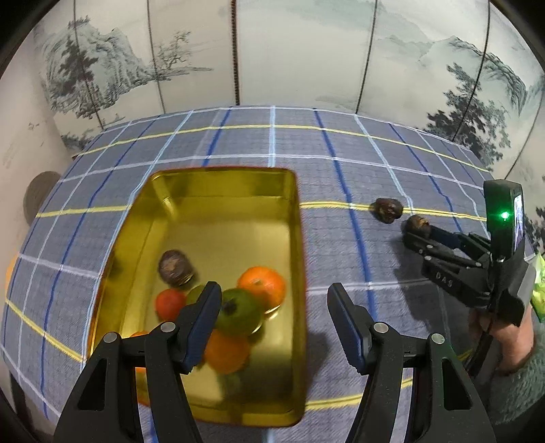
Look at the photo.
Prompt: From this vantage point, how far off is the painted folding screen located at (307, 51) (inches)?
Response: 21.3 in

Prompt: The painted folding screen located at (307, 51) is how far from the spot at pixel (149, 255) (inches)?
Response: 31.3 in

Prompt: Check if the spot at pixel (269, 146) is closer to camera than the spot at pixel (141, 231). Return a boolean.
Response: False

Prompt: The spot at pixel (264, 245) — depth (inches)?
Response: 8.7 in

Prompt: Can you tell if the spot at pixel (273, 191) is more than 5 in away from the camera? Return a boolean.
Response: True

